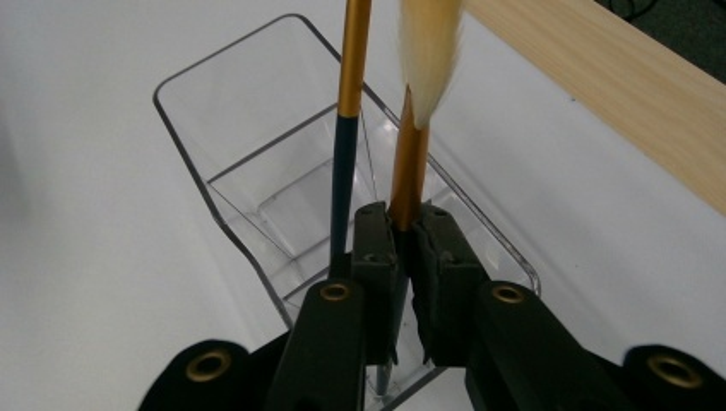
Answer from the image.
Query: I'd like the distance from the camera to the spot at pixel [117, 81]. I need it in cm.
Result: The camera is 28.4 cm from the spot at pixel [117, 81].
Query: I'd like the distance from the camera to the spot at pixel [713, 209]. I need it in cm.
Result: The camera is 19.4 cm from the spot at pixel [713, 209].
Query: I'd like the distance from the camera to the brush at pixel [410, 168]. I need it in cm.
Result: The camera is 9.3 cm from the brush at pixel [410, 168].
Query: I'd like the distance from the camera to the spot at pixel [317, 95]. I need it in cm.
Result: The camera is 25.2 cm from the spot at pixel [317, 95].
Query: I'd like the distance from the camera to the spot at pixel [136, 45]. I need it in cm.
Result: The camera is 29.8 cm from the spot at pixel [136, 45].
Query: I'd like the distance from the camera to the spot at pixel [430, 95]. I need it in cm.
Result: The camera is 8.6 cm from the spot at pixel [430, 95].
